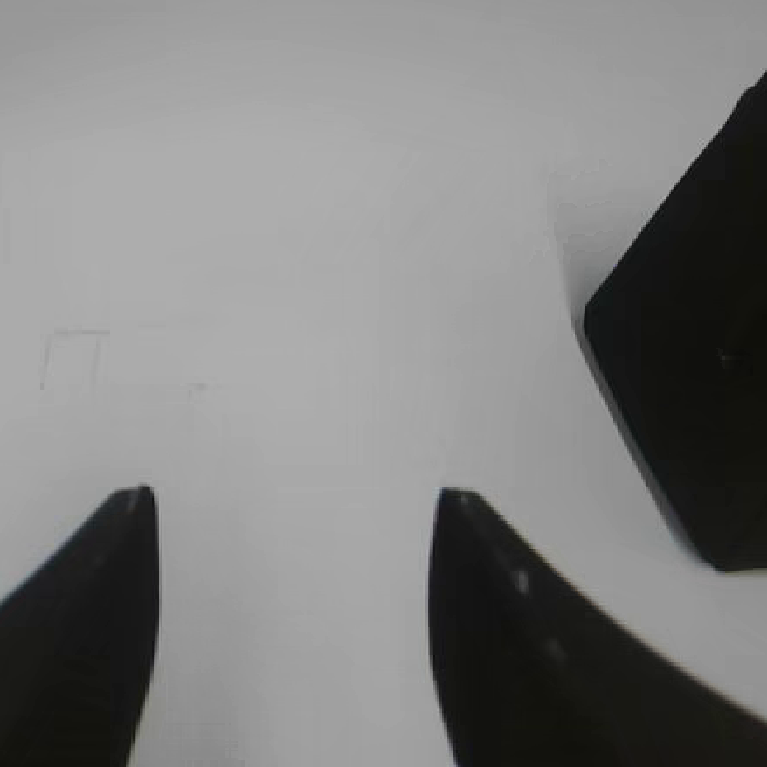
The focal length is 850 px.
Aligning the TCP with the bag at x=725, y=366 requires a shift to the right.
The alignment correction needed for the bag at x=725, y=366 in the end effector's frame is 15.6 centimeters right and 5.1 centimeters down.
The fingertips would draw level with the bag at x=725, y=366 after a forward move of 18.6 centimeters.
